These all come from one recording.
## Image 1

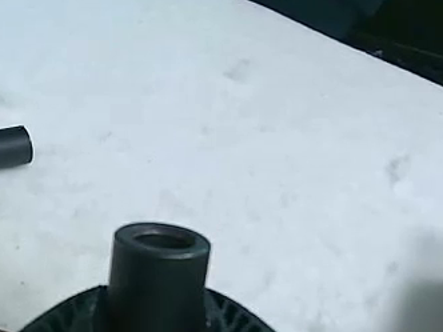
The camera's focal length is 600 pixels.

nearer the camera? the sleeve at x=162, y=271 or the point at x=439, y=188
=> sleeve at x=162, y=271
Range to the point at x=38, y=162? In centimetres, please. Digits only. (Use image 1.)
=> 28
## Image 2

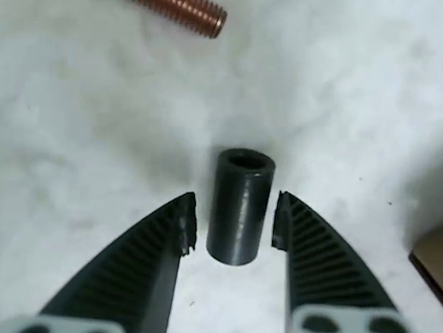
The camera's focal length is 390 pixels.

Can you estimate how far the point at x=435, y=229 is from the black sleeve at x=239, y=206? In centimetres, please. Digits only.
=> 8
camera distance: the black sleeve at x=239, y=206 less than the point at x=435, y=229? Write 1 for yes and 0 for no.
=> 1
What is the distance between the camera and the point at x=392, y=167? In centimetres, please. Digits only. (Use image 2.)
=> 13
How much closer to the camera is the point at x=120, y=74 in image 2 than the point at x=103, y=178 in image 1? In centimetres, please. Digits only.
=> 17
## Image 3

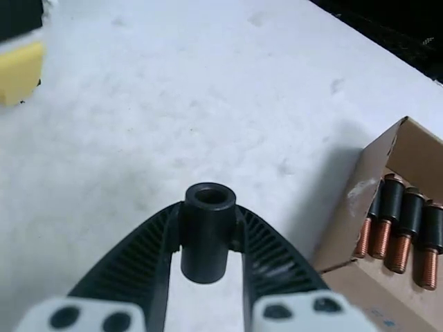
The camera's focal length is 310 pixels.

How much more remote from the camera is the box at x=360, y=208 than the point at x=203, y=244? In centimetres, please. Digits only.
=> 8
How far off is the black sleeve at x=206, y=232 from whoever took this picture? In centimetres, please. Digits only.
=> 12
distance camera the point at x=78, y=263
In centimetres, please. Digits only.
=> 18
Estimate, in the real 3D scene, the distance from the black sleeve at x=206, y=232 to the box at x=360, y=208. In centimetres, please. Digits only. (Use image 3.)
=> 13
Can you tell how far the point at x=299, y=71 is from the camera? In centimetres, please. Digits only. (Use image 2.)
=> 12
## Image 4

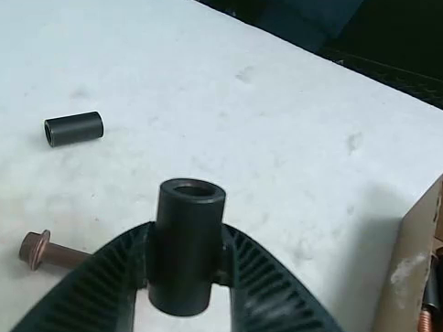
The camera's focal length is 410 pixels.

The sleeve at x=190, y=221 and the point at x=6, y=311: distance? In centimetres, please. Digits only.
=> 12
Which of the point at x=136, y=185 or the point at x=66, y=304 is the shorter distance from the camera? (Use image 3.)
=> point at x=66, y=304
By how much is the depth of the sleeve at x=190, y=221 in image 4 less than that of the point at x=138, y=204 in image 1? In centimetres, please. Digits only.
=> 16
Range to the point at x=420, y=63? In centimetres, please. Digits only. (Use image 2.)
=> 12
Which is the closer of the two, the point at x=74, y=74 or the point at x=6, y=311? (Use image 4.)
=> point at x=6, y=311
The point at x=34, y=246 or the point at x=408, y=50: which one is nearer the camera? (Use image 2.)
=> point at x=408, y=50
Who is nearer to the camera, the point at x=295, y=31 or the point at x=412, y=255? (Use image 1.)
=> point at x=412, y=255
